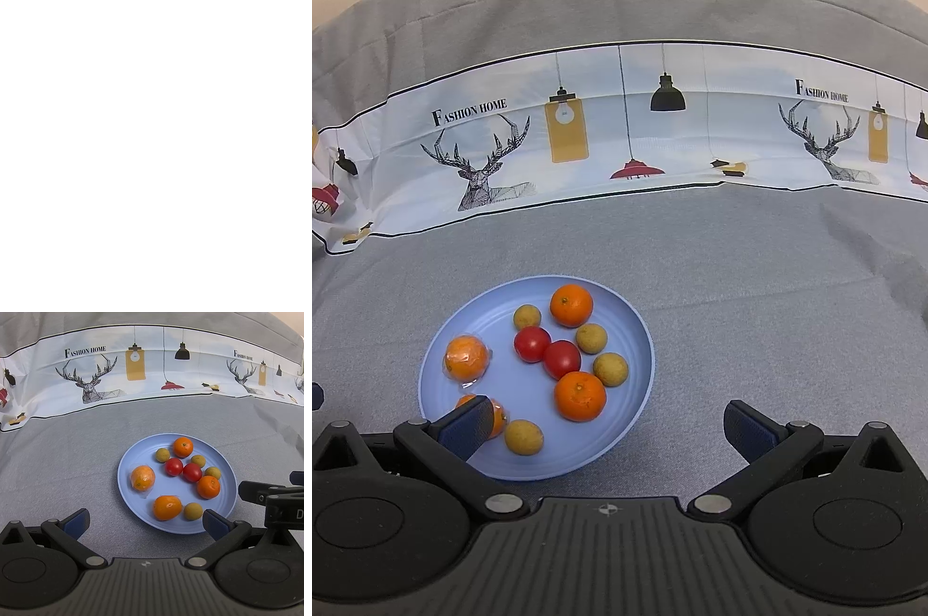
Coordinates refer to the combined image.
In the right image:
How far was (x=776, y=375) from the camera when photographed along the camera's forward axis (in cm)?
27.9

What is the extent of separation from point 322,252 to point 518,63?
17.35 inches

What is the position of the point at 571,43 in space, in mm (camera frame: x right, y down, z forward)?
(-72, -417, 441)

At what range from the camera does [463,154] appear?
53.1 cm

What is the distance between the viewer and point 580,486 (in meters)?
0.23

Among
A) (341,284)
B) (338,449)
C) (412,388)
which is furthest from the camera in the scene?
(341,284)

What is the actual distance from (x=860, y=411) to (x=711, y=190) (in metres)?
0.35

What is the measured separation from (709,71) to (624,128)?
0.580 feet

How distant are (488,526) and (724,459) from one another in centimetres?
22.5

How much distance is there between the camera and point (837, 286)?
34.0 centimetres

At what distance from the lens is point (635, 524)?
0.170ft

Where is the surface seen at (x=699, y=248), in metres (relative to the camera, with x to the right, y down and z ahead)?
(0.089, -0.066, 0.389)

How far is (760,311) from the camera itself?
327 mm

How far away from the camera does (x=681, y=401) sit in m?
0.27

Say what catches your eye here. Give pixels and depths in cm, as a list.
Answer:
- plate (640,379): 27.6 cm

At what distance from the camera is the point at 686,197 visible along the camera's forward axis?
460 millimetres

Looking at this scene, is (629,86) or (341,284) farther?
(629,86)

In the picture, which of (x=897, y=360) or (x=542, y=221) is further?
(x=542, y=221)
